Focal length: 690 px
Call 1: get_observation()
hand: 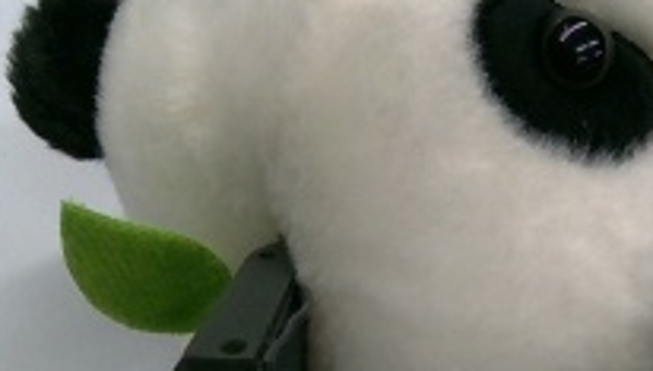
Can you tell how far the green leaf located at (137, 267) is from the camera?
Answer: 105 mm.
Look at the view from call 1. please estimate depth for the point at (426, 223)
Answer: 77 mm.
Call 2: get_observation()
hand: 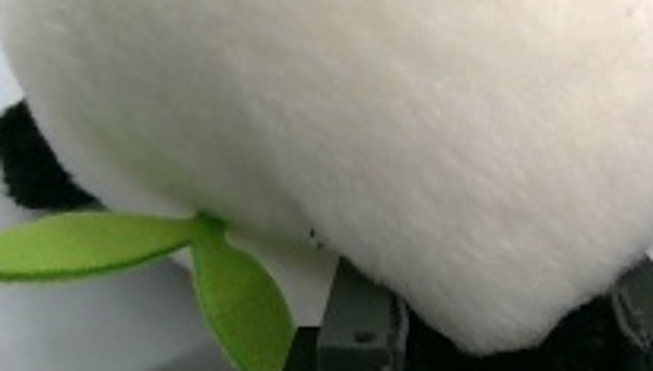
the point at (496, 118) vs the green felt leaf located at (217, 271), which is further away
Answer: The green felt leaf located at (217, 271).
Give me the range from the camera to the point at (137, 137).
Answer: 107 mm.
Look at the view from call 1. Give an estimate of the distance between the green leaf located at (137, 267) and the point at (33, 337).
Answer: 72 mm.
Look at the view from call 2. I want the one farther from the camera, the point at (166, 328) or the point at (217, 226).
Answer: The point at (166, 328).
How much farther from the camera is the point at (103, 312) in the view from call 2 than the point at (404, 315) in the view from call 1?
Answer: 72 mm.
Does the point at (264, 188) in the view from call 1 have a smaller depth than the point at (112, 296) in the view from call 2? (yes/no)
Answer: Yes.
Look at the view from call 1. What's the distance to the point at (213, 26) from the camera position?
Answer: 96 mm.
